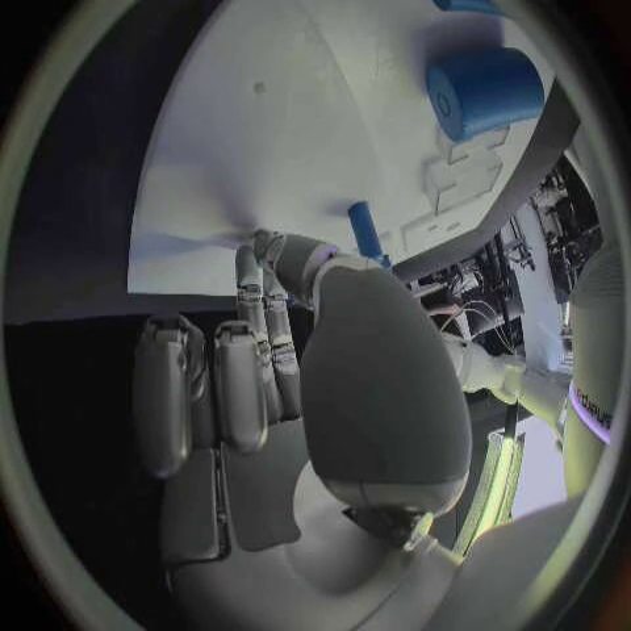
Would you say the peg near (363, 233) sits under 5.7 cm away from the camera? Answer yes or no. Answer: no
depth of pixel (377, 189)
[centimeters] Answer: 12.3 cm
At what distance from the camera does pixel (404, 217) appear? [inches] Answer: 6.8 in
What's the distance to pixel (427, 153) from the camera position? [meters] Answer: 0.091 m
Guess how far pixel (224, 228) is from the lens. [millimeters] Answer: 112 mm
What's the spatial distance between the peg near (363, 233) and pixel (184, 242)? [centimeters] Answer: 13.0 cm
